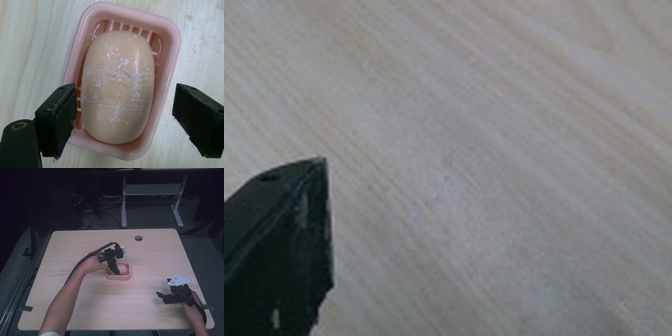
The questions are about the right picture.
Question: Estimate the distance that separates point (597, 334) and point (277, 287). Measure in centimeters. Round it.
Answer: Around 7cm.

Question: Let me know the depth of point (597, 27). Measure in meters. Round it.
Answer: About 0.16m from the camera.

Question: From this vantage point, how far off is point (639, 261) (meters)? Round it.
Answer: The depth is 0.13m.

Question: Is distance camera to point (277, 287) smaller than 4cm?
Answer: no

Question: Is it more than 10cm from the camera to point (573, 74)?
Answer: yes

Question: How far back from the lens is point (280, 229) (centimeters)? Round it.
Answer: Somewhere near 8cm.

